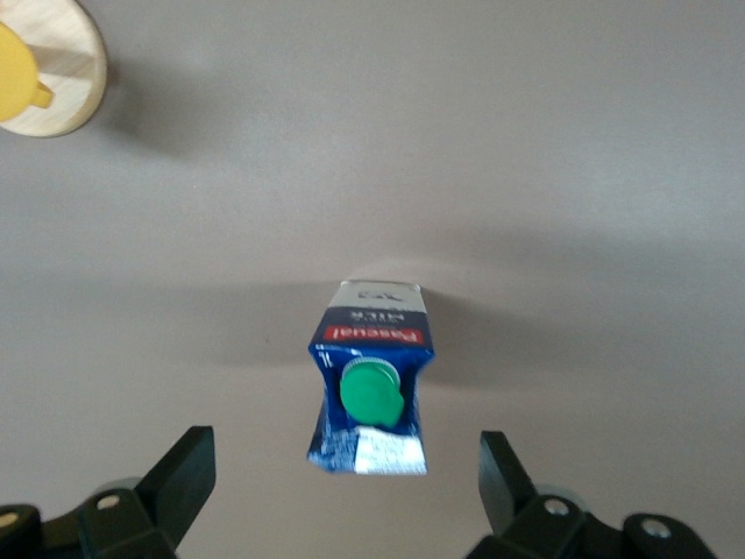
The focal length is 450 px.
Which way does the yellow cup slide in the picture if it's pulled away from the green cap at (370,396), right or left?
Left.
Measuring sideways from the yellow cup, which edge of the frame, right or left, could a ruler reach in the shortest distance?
Left.
